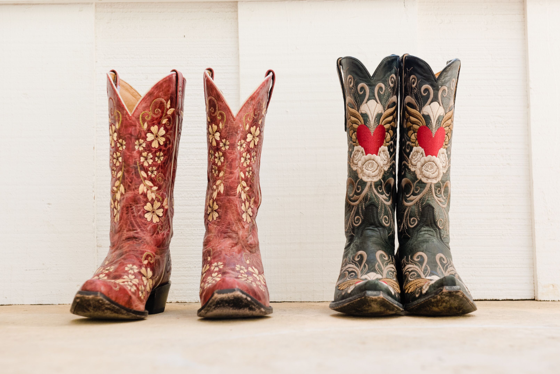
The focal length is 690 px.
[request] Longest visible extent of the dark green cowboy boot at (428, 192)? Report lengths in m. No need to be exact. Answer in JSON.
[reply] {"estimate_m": 0.37}
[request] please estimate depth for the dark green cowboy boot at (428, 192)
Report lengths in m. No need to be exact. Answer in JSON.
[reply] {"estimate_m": 0.99}
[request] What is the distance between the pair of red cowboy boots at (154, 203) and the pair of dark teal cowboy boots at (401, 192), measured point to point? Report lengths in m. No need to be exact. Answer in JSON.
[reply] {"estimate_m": 0.36}
